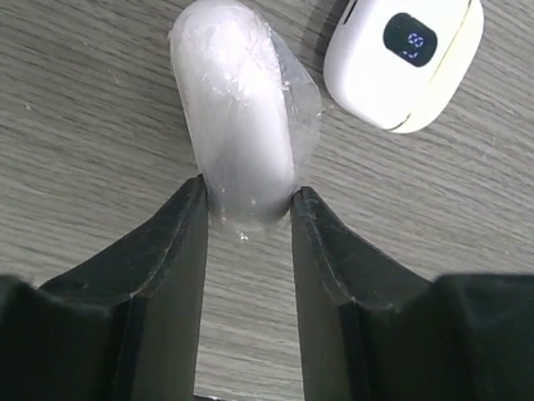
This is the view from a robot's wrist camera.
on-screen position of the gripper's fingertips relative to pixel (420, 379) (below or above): above
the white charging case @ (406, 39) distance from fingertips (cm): 6.7
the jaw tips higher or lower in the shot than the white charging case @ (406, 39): lower
